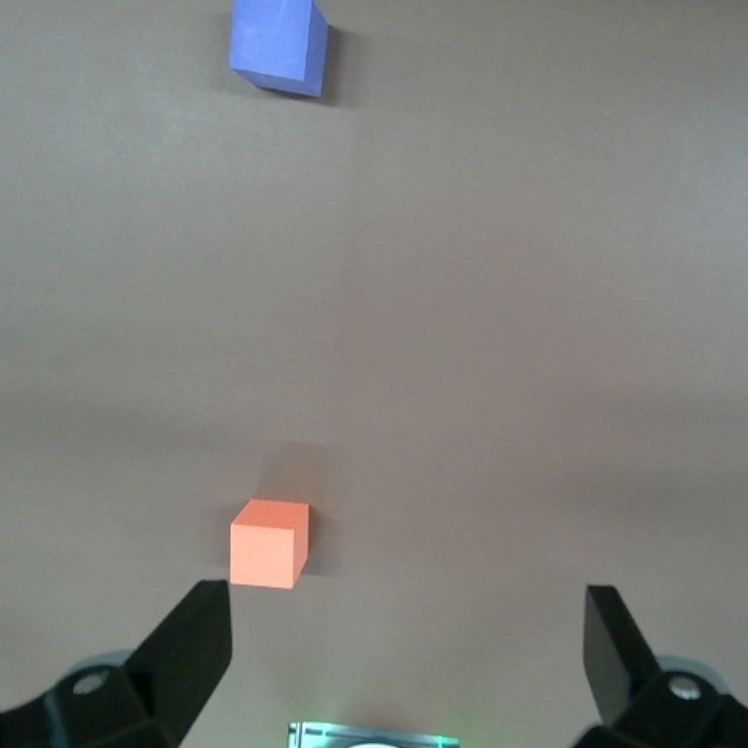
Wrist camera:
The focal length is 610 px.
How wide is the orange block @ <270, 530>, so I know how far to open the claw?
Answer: I'd say 72 mm.
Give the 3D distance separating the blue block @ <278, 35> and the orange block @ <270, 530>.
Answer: Around 421 mm.
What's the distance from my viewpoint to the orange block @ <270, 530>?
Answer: Depth: 563 mm.
